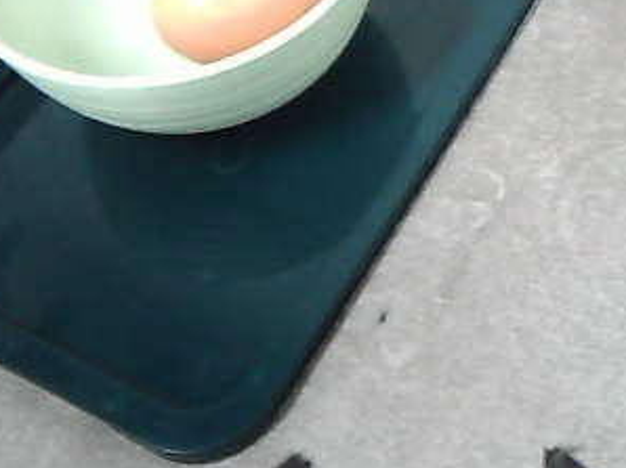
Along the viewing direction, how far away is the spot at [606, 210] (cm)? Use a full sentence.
The estimated depth of the spot at [606, 210] from the camera is 29.3 centimetres.
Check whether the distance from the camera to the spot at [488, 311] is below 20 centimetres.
Nope.
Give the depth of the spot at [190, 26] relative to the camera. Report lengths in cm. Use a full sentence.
The camera is separated from the spot at [190, 26] by 31.0 centimetres.
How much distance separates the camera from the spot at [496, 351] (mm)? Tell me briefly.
The spot at [496, 351] is at a depth of 276 millimetres.
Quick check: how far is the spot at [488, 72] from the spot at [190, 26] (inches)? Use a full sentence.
The direct distance between the spot at [488, 72] and the spot at [190, 26] works out to 4.0 inches.
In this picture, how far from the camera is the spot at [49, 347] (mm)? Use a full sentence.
The camera sees the spot at [49, 347] at a depth of 296 millimetres.
